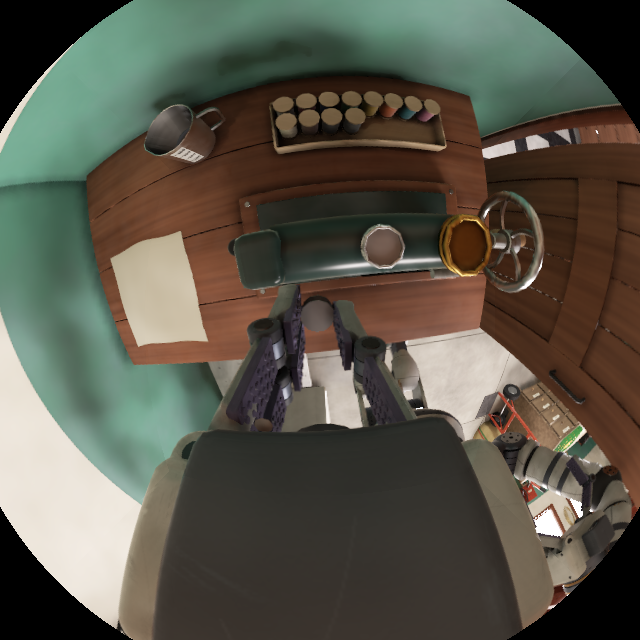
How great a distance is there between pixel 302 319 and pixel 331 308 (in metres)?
0.020

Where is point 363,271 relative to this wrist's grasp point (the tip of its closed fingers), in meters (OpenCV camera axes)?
(0.038, -0.046, 0.054)

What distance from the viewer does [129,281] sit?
0.382 metres

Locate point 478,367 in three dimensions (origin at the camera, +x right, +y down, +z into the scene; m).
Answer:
(1.326, 0.397, 1.514)

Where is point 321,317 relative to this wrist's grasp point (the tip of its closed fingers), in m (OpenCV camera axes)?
(0.002, -0.006, 0.010)

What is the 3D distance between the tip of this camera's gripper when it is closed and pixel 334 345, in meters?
0.329

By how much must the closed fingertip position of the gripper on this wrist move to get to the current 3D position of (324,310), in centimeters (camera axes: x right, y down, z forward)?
(0.4, -1.1, 0.8)

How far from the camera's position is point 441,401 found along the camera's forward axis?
1.646 metres

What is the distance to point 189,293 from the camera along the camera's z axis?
401 millimetres

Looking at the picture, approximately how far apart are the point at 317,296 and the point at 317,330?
0.89 inches

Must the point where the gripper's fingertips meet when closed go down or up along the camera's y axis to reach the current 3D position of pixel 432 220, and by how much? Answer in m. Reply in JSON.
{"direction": "up", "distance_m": 0.092}

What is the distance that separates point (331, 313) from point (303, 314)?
0.058 feet

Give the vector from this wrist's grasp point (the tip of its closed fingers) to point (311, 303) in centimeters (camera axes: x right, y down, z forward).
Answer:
(-0.4, -1.5, 0.6)

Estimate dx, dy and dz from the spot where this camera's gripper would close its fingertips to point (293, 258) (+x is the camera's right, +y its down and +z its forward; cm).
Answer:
(-2.0, -5.3, 3.9)

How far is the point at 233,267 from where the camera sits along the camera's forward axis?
1.265ft

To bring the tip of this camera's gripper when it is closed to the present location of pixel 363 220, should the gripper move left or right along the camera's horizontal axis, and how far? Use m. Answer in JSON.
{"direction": "right", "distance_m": 0.037}

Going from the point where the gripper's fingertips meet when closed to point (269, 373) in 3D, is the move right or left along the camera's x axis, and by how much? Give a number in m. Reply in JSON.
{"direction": "left", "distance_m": 0.018}

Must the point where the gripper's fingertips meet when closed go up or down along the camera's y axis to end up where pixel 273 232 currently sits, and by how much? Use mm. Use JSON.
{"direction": "up", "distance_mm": 73}

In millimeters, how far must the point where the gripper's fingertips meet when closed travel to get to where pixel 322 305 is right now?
15

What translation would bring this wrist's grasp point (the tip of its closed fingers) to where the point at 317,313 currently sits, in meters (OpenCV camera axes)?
(-0.001, -0.009, 0.009)
